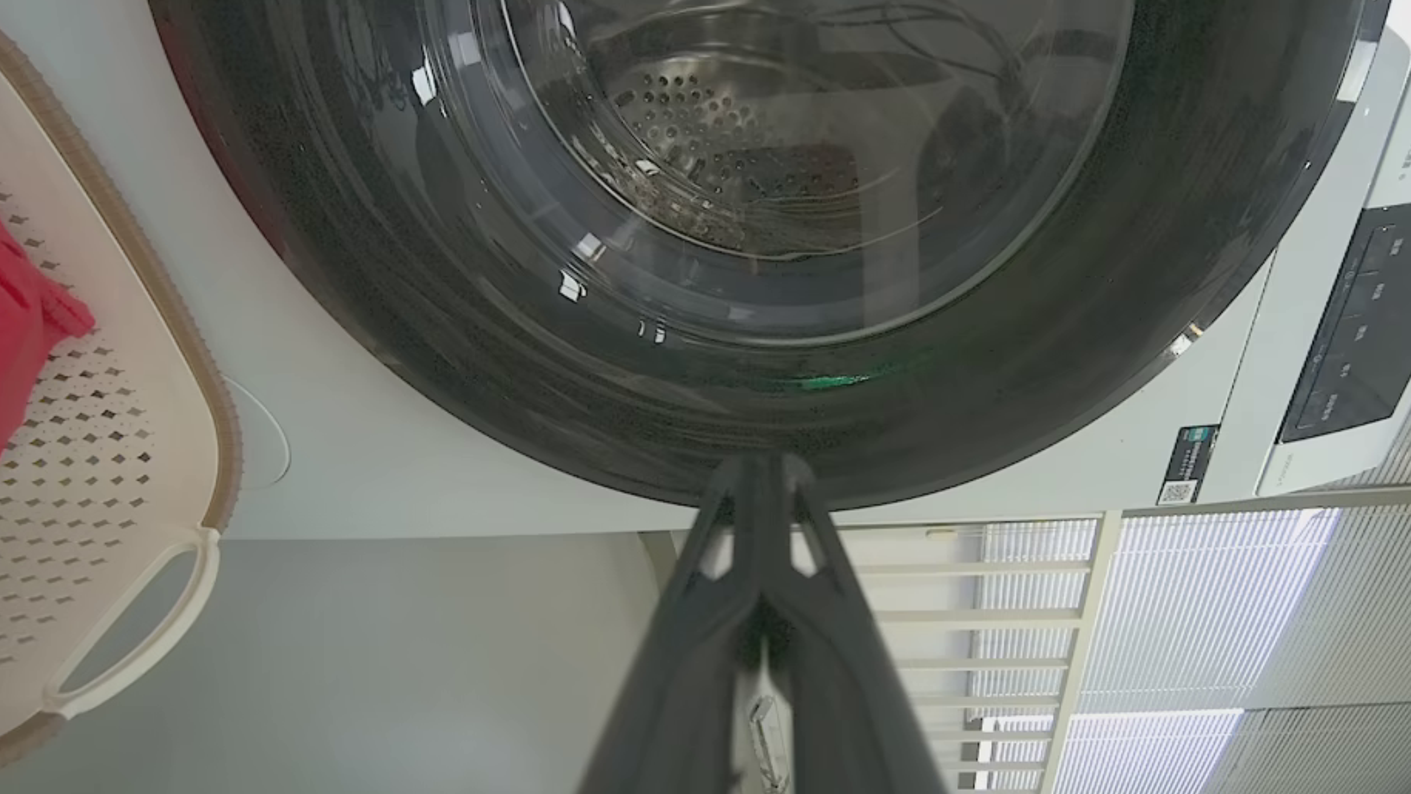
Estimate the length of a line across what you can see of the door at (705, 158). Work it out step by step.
Actual span ≈ 47.3 cm
Endpoints: (216, 158), (1328, 158)
Span in pixels = 1328 − 216 = 1112 px
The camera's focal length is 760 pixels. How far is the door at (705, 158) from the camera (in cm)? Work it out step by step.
Depth = focal length × actual span / span in pixels = 760 × 47.3 / 1112 = 32.3 cm
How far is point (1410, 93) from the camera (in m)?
0.35
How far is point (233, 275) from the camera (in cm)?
39.3
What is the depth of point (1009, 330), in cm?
38.2
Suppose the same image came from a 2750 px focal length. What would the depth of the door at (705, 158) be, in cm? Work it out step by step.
Depth = focal length × actual span / span in pixels = 2750 × 47.3 / 1112 = 117.0 cm
